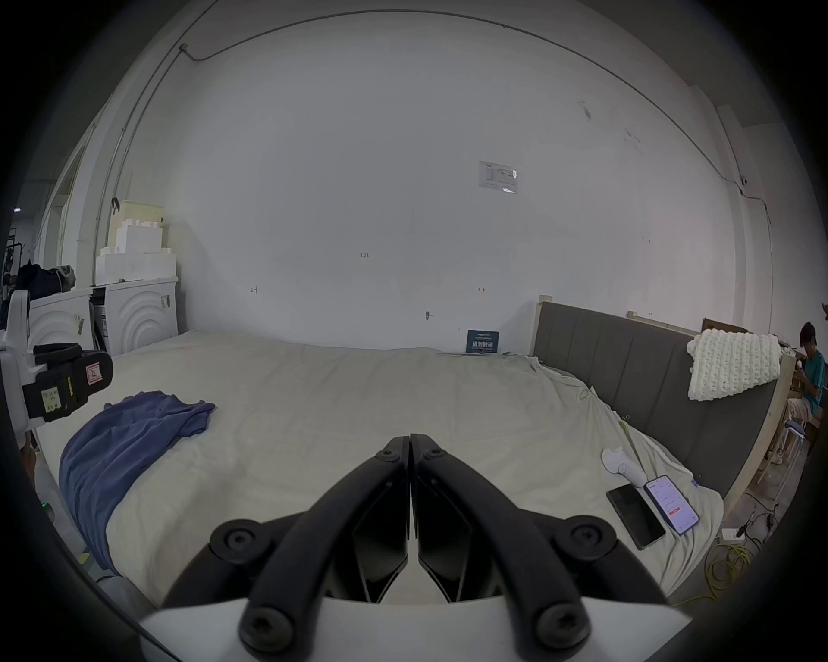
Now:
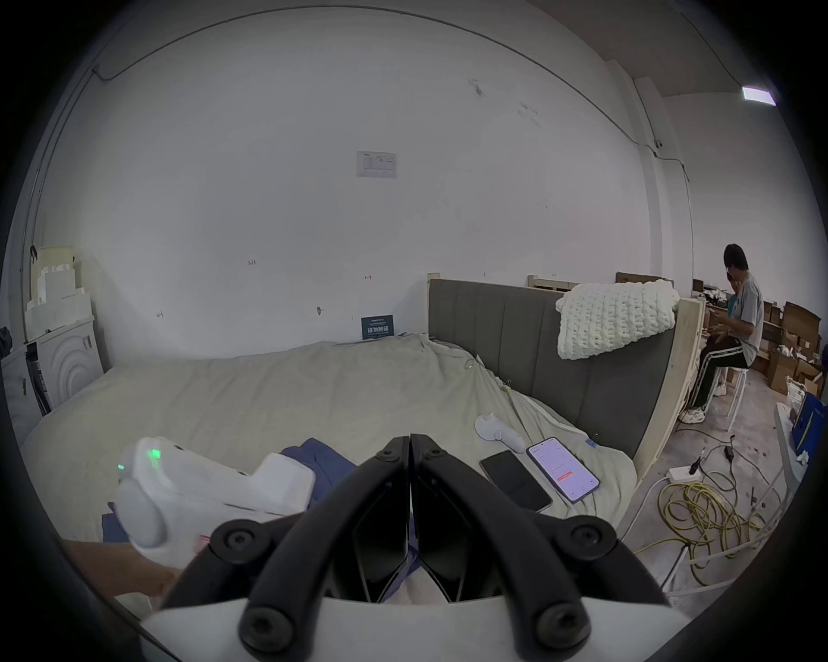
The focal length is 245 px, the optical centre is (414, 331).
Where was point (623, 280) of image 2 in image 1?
[709, 327]
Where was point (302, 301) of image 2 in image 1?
[411, 302]
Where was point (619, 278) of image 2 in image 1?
[705, 324]
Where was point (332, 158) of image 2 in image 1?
[454, 164]
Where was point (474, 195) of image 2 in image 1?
[587, 221]
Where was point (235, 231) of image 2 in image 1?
[349, 221]
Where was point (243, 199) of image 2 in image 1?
[360, 191]
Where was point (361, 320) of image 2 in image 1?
[468, 332]
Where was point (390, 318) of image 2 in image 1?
[496, 335]
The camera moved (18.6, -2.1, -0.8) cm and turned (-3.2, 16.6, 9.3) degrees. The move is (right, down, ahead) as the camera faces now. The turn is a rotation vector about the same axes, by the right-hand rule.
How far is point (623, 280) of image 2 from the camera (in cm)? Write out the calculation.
Match in image 1: (709, 327)
Lens distortion: too large to triangulate
Depth ≈ 205.6 cm
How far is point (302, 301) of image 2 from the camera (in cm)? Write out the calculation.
Match in image 1: (411, 302)
Lens distortion: too large to triangulate
Depth ≈ 117.3 cm
